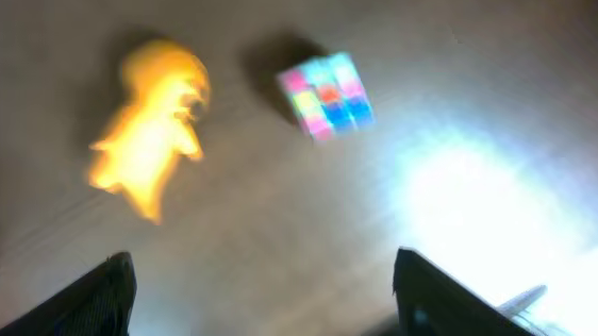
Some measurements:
To reach the colour cube at x=320, y=84 starting at the orange rubbery toy animal, which would be the wrong way to move in the image, left or right? left
A cursor meant for the colour cube at x=320, y=84 was placed on the orange rubbery toy animal by mistake. Which direction, as seen in this photo, corrects it: left or right? right
